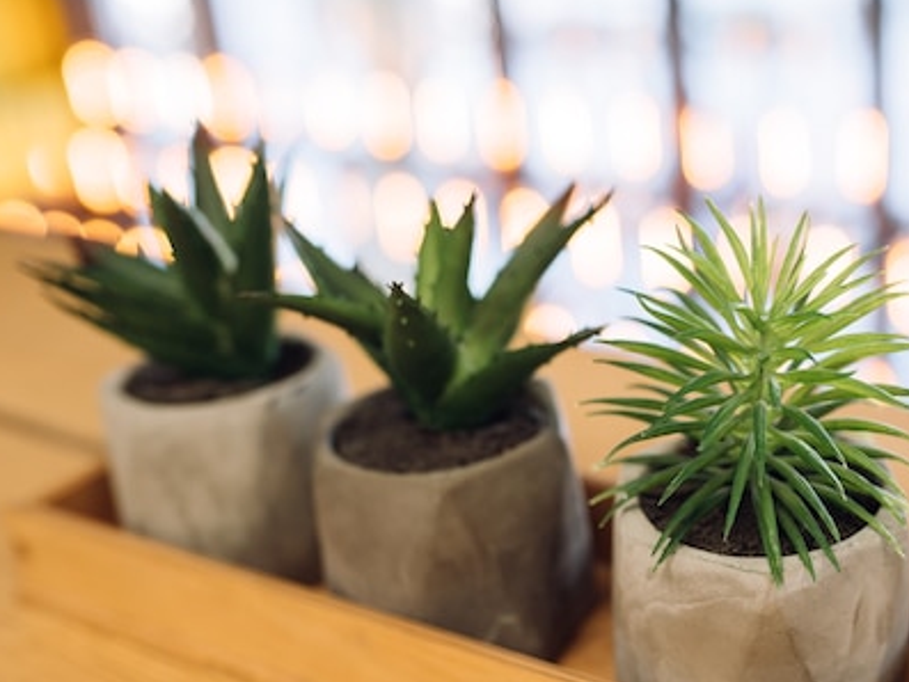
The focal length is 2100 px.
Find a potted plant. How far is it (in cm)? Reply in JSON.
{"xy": [761, 490], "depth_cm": 53.6}
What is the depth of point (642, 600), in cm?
54.7
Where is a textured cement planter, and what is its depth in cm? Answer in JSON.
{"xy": [765, 632], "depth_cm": 53.0}
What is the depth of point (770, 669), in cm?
53.5
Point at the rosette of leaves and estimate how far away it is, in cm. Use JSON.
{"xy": [761, 394], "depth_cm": 54.4}
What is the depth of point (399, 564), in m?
0.598
